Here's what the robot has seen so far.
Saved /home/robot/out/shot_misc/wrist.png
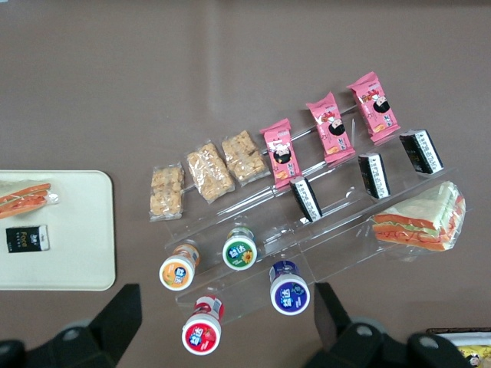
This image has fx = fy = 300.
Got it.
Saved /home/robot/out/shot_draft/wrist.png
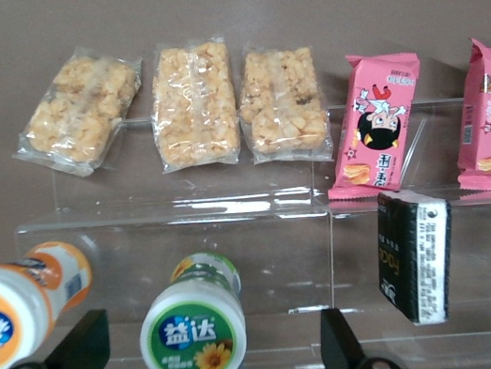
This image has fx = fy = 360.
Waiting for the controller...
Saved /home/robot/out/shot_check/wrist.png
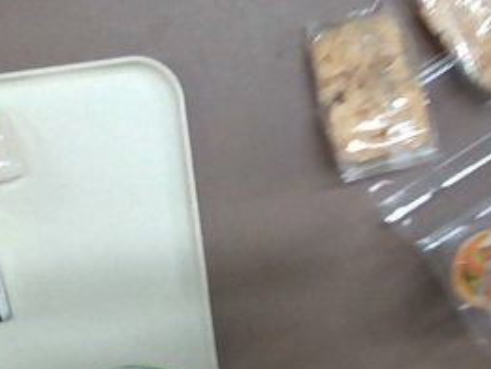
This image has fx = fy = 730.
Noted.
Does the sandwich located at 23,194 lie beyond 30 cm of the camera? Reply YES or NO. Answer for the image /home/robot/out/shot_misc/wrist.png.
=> YES
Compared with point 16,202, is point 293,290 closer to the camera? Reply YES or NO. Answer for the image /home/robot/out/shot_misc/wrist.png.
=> YES
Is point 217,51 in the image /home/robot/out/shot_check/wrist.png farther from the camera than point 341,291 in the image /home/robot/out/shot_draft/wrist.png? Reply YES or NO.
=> YES
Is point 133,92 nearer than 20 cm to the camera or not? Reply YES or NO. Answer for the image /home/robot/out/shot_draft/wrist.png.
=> NO
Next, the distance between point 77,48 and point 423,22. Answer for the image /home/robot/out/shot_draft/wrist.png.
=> about 32.8 cm
